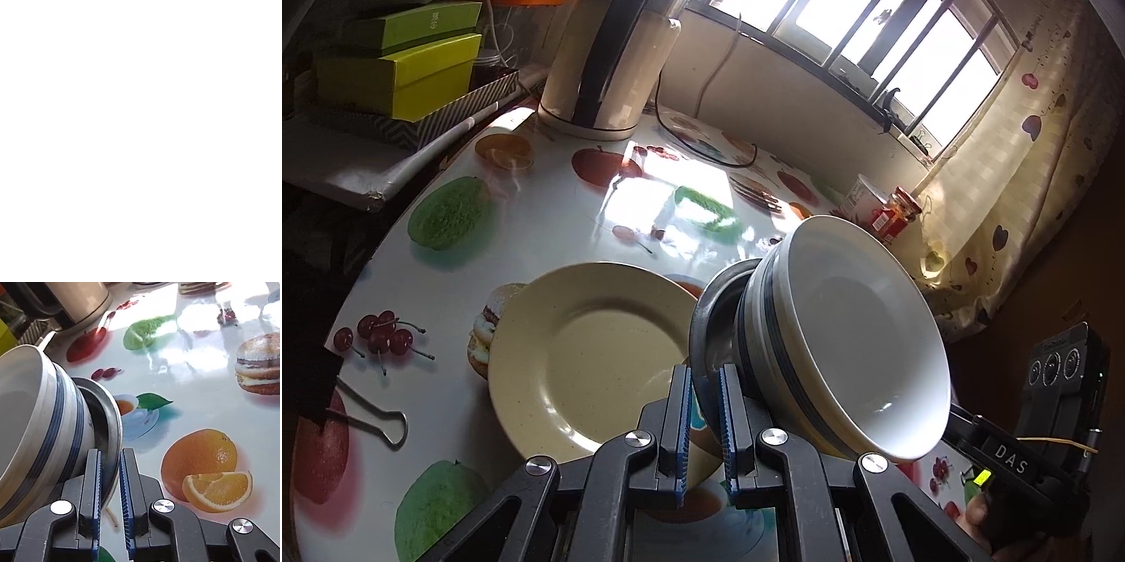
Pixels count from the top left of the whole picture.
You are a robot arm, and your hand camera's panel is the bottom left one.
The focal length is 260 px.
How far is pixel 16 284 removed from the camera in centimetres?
31.6

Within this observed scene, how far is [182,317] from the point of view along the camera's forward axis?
12.76 inches

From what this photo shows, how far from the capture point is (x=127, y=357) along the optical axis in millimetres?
330

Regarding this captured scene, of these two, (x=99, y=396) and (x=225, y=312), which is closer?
(x=99, y=396)

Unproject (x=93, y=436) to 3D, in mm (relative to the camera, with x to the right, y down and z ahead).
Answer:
(-25, 8, 136)

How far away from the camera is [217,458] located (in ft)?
0.649

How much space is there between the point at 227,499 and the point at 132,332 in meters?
0.274

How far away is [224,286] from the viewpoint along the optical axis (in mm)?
321

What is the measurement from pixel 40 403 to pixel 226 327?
247 mm

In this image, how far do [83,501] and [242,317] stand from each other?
279 mm

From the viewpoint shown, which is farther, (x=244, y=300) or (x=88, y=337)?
(x=88, y=337)

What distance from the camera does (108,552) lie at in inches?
7.54

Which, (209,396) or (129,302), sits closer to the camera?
(209,396)

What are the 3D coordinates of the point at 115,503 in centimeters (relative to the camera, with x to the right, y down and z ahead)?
(-2.0, 7.3, 21.8)

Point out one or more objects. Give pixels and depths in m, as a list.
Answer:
- table (251, 308): 0.271 m

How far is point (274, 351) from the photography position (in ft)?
0.734

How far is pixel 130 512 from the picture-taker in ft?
0.262

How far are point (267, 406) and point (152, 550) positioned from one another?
0.173 meters
